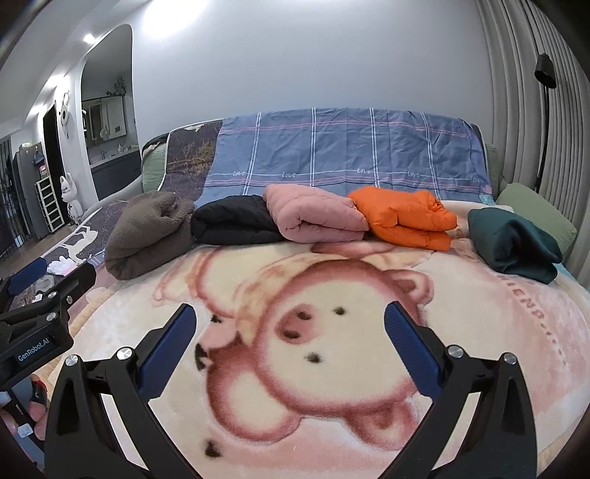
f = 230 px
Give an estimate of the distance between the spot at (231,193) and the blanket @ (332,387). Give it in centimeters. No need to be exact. 96 cm
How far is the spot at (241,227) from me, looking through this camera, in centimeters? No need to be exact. 50 cm
